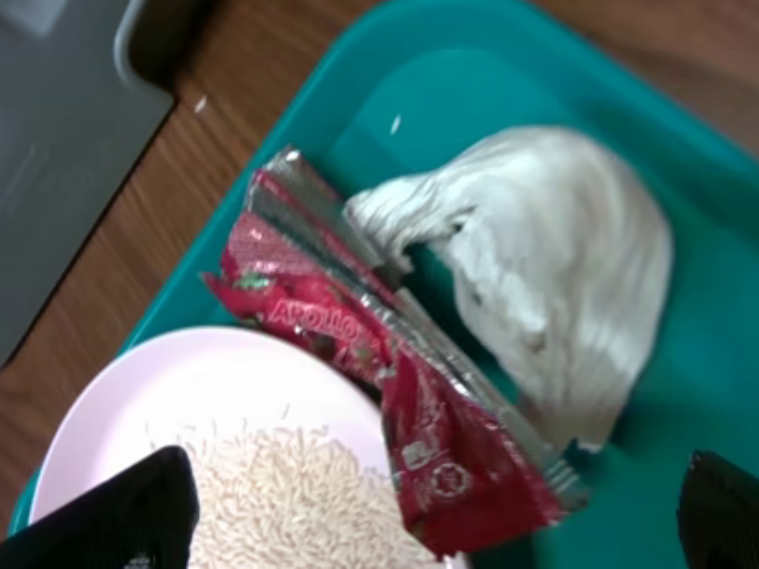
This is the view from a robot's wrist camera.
Q: Work out how far left or right the white plate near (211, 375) is from the claw.
A: 7.8 cm to the left
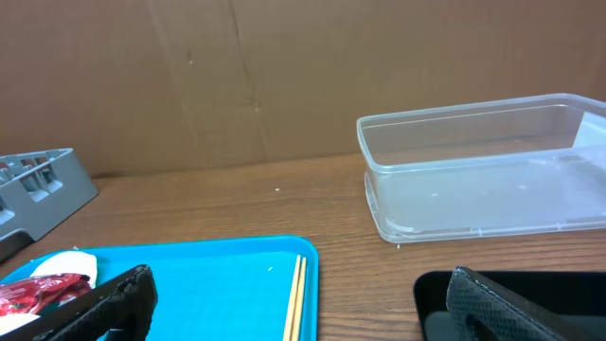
Q: Work out how far left or right the black tray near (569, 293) is from the claw.
A: 21.8 cm to the right
